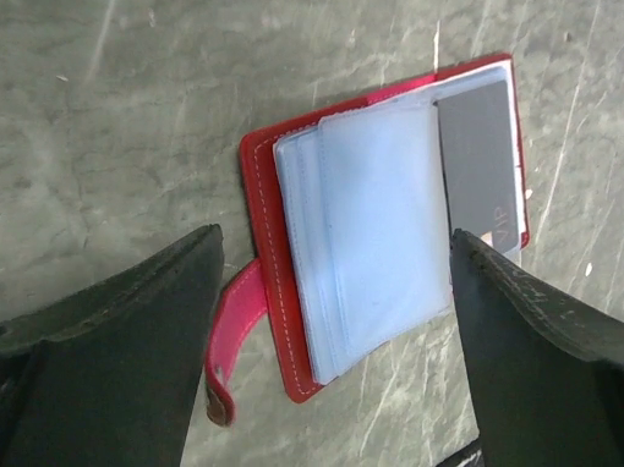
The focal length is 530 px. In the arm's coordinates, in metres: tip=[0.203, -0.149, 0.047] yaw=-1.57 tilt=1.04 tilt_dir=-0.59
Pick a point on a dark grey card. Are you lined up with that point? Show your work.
Dark grey card: at (479, 154)
Where the gripper would land if lowered straight down: (269, 222)
Gap right in the image ≈ 0.110 m
Gap up in the image ≈ 0.020 m
Image right, in the arm's axes = (cos(yaw), sin(yaw)) = (cos(-1.57), sin(-1.57)) = (0.001, -1.000)
Image up, in the arm's axes = (-sin(yaw), cos(yaw)) = (1.000, 0.001)
Move = gap right · image right + gap up · image up = 0.110 · (0.001, -1.000) + 0.020 · (1.000, 0.001) = (0.020, -0.110) m
New position = tip + move = (0.203, -0.149) + (0.020, -0.110) = (0.223, -0.259) m
Distance to move = √(0.020² + (-0.110)²) = 0.112 m
Lined up (within 0.02 m)? 0.112 ≥ 0.02, so no
